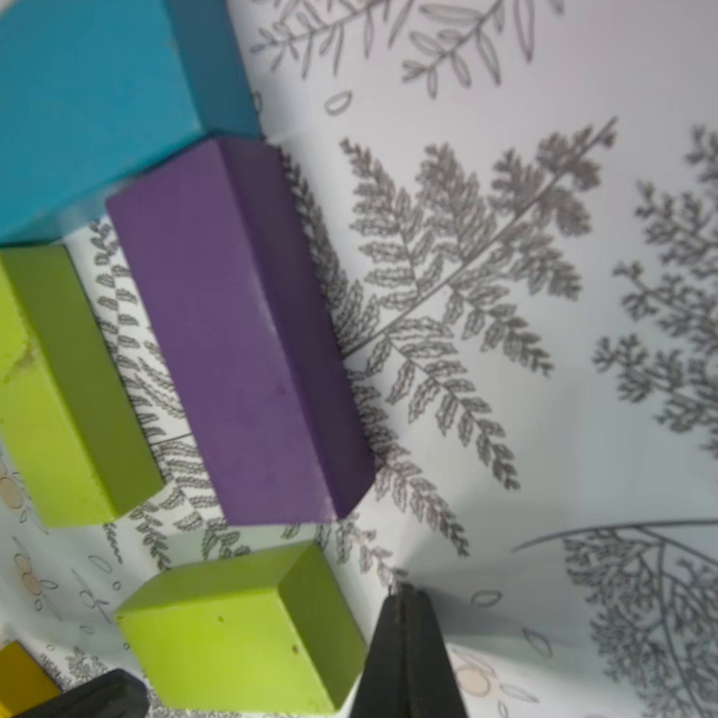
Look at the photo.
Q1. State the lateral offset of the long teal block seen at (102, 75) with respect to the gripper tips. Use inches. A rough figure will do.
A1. left 2 in

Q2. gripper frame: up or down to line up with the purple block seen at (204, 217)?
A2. up

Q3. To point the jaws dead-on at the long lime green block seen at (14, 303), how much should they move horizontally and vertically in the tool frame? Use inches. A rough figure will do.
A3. left 3 in, then up 2 in

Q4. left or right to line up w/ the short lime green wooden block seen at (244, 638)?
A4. left

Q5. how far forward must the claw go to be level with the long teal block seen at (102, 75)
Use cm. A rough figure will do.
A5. roughly 2 cm

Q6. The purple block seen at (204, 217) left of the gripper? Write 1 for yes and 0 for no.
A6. 1

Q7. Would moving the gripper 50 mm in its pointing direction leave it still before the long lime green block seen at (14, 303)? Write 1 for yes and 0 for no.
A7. 0

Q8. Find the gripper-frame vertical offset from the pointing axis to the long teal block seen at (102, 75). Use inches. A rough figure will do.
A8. up 4 in

